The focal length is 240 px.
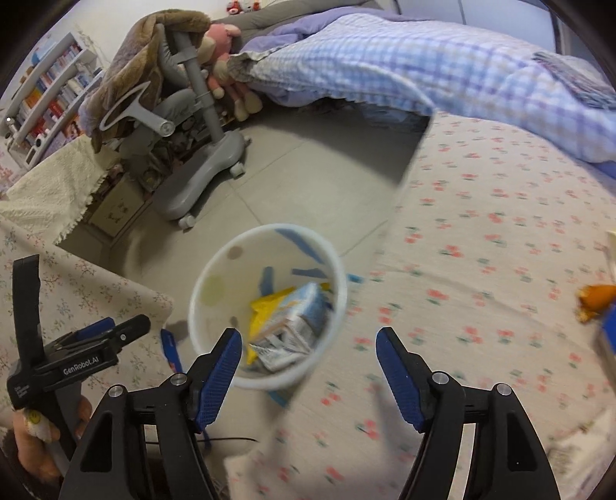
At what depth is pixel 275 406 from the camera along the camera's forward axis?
0.469 metres

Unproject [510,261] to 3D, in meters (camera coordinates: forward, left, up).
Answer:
(0.151, -0.173, 0.008)

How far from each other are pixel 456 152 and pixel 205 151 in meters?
1.200

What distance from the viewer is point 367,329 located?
0.181 meters

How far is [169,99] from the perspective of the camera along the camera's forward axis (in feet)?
2.006

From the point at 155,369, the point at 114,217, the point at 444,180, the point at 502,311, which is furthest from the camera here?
the point at 114,217

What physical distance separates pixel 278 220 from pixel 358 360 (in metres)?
0.629

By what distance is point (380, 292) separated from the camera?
0.631 feet

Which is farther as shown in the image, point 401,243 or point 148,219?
point 148,219

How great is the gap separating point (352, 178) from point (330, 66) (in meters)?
0.395

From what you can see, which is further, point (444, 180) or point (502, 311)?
point (444, 180)

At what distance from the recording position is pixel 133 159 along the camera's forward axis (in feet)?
3.686

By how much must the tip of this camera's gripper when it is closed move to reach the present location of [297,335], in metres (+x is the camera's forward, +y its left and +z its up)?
(0.065, 0.012, -0.018)

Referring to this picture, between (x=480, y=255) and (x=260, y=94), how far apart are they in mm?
1473

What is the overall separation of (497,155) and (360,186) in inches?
20.34

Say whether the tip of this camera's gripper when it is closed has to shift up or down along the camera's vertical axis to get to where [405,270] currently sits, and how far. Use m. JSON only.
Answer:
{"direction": "up", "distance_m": 0.036}

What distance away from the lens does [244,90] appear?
3.503ft

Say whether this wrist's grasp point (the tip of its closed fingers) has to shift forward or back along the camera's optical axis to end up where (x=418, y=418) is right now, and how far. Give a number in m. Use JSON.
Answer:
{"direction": "back", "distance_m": 0.070}

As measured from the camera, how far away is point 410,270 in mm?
191

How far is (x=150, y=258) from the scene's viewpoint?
3.067 ft

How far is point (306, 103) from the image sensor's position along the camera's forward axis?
87.3 centimetres

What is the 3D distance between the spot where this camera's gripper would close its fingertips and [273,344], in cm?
8.4

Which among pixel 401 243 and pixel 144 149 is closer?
pixel 401 243

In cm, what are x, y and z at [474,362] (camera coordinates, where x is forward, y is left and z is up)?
(13.1, -11.8, -6.6)

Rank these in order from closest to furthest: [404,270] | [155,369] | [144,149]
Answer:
1. [404,270]
2. [155,369]
3. [144,149]

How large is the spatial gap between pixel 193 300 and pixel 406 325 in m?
0.235

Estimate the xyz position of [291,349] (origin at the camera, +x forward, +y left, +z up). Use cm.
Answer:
(19.9, 1.6, -6.9)
